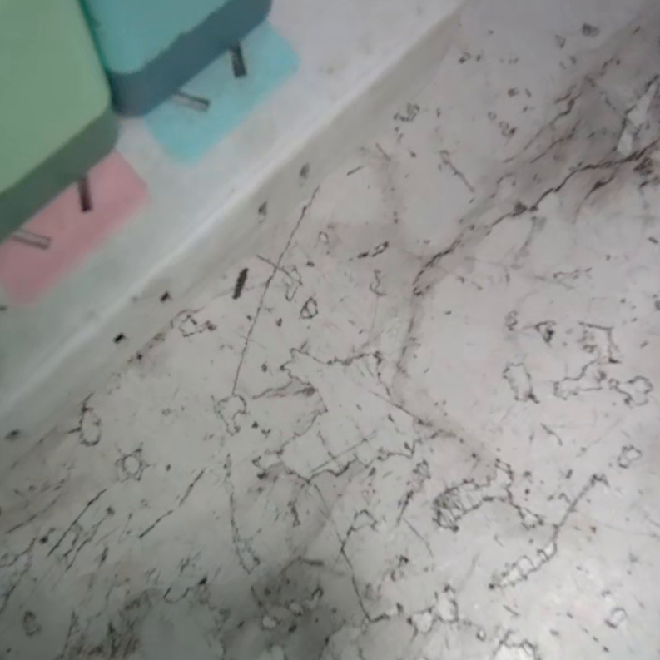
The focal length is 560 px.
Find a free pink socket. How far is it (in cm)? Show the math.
Location: (64, 233)
Edge pixels: (1, 284), (137, 176)
Size in the image = √((137 − 1)² + (284 − 176)²) = 174 px
True size ≈ 3.2 cm
Depth = focal length × true size / size in the image = 560 × 3.2 / 174 = 10.3 cm
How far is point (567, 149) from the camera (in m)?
0.144
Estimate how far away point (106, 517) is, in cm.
12.7
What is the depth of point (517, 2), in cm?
14.9
